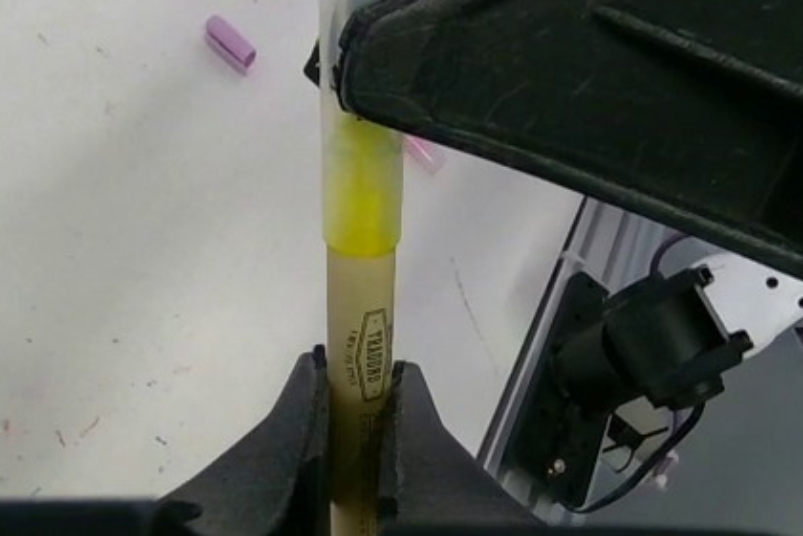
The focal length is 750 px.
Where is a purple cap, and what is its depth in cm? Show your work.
Position in the image: (222, 37)
Edges: (207, 23), (251, 63)
Apparent size = √((251 - 207)² + (63 - 23)²) = 59 px
Real size ≈ 4.4 cm
Distance = focal length × real size / apparent size = 750 × 4.4 / 59 = 55.9 cm
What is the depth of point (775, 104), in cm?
10.8
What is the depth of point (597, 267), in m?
0.670
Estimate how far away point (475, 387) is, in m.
0.548
